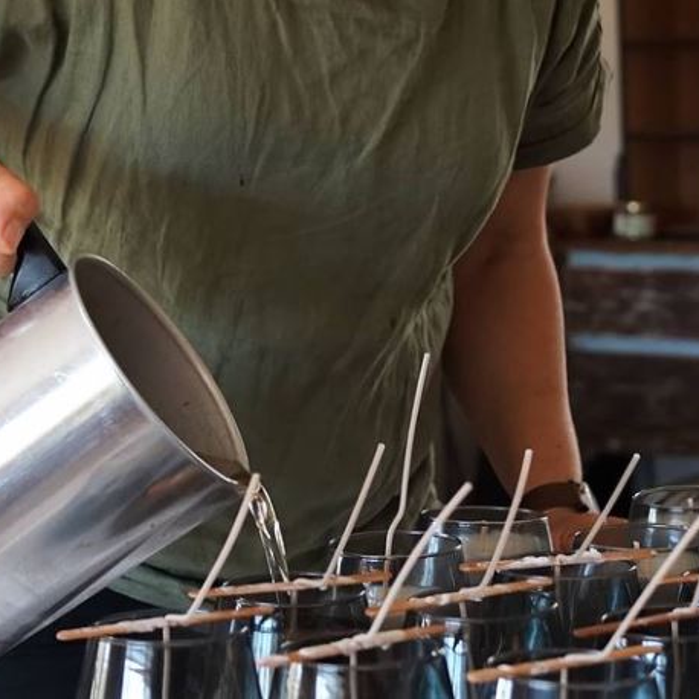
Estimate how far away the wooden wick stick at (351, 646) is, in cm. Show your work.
Endpoints: (261, 664), (440, 628)
Physical size: about 8.9 cm
Size in pixels = sqrt((440 - 261)^2 + (664 - 628)^2) = 183 px
Focal length: about 2640 px
Distance = focal length * physical size / size in pixels = 2640 * 8.9 / 183 = 128.4 cm
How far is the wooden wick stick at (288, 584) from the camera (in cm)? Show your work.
Endpoints: (206, 595), (390, 575)
Physical size: about 10.0 cm
Size in pixels = sqrt((390 - 206)^2 + (595 - 575)^2) = 185 px
Distance = focal length * physical size / size in pixels = 2640 * 10.0 / 185 = 142.7 cm
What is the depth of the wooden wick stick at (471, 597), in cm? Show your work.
Endpoints: (392, 613), (552, 589)
Physical size: about 8.6 cm
Size in pixels = sqrt((552 - 392)^2 + (613 - 589)^2) = 162 px
Distance = focal length * physical size / size in pixels = 2640 * 8.6 / 162 = 140.1 cm
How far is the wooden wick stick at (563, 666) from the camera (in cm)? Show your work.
Endpoints: (475, 686), (659, 665)
Physical size: about 8.9 cm
Size in pixels = sqrt((659 - 475)^2 + (686 - 665)^2) = 185 px
Distance = focal length * physical size / size in pixels = 2640 * 8.9 / 185 = 127.0 cm
